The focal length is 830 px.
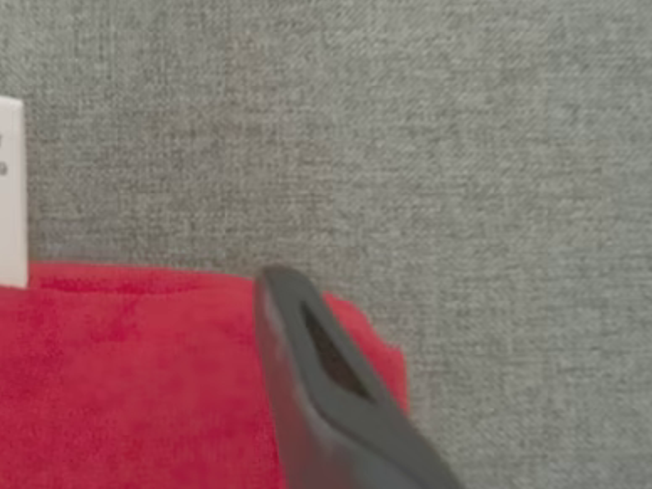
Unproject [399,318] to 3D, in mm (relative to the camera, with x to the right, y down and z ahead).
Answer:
(11, 12, 139)

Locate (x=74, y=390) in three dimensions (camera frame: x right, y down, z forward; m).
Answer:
(-0.039, 0.023, 0.125)

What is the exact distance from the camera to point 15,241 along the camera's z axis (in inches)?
4.50

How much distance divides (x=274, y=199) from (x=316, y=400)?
5.6cm

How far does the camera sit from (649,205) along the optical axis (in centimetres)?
14.8

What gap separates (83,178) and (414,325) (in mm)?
58

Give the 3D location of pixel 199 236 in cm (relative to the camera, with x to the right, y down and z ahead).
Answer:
(-2.0, -0.1, 13.4)

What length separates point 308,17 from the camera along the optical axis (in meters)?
0.14

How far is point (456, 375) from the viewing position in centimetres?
13.9

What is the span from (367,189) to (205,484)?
0.05 metres

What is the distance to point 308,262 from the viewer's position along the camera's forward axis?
0.14m

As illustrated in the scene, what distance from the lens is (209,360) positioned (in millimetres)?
129

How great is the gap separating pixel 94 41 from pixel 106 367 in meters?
0.06

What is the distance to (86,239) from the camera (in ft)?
0.43

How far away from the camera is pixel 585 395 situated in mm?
142

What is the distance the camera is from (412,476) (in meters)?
0.08
